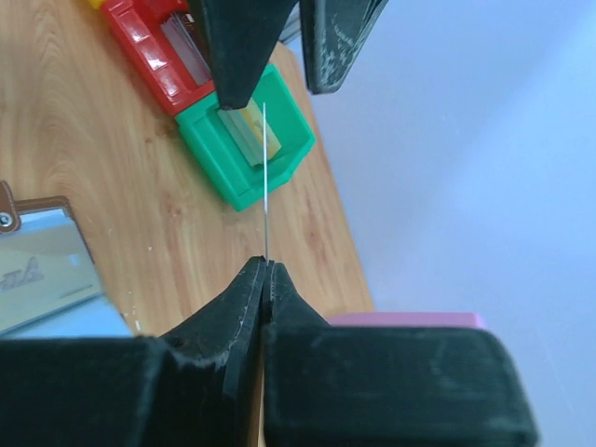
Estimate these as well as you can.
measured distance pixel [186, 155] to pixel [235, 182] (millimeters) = 64
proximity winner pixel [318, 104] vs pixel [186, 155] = pixel [186, 155]
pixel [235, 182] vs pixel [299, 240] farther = pixel [299, 240]
